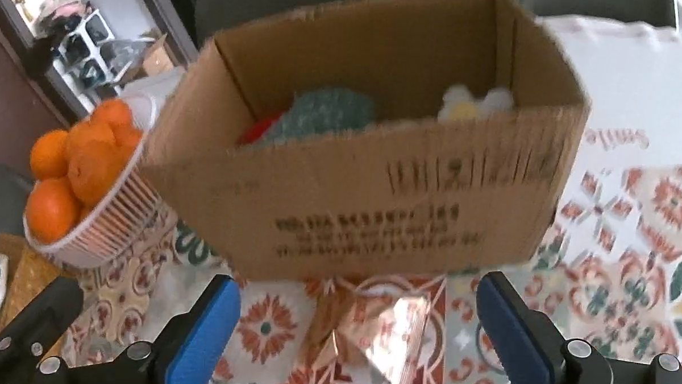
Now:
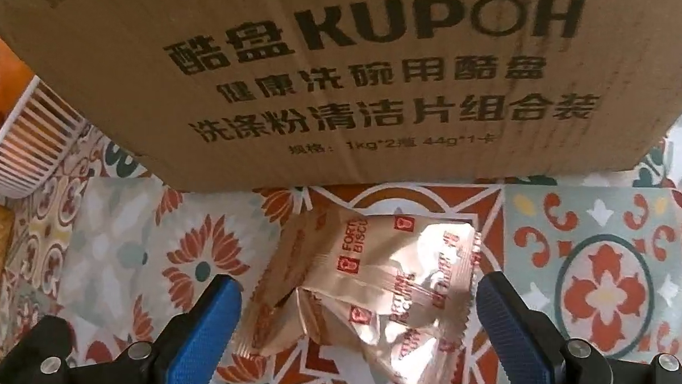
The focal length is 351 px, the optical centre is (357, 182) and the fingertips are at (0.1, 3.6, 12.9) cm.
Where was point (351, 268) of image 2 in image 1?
[360, 322]
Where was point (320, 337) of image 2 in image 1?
[343, 358]
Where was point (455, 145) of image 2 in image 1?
[412, 257]
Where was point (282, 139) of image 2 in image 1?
[322, 256]
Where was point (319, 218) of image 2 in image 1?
[340, 296]
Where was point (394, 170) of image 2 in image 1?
[382, 268]
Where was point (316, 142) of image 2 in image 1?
[340, 258]
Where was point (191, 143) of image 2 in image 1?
[269, 256]
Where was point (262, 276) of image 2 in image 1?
[308, 328]
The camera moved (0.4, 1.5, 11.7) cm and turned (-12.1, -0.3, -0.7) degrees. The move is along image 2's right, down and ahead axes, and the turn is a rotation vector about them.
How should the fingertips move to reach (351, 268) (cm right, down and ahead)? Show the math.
In image 1: (360, 322)
Lens distortion: too large to triangulate
Depth by eye ~ 11.1 cm
Right of the camera = (x - centre x) * depth / focal length = (351 - 357) * 11.1 / 351 = -0.2 cm
Down from the camera = (y - centre y) * depth / focal length = (268 - 182) * 11.1 / 351 = 2.7 cm
Offset = (right, down, depth) - fingertips = (-0.2, 2.7, 11.1) - (0.1, 3.6, 12.9) = (-0.3, -0.9, -1.8) cm
Between the fingers? maybe
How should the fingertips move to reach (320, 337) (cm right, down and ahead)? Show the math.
In image 1: (343, 358)
Lens distortion: too large to triangulate
Depth by eye ~ 11.0 cm
Right of the camera ~ -1.2 cm
Down from the camera ~ 5.2 cm
Offset = (right, down, depth) - fingertips = (-1.2, 5.2, 11.0) - (0.1, 3.6, 12.9) = (-1.3, 1.6, -1.9) cm
Between the fingers? maybe
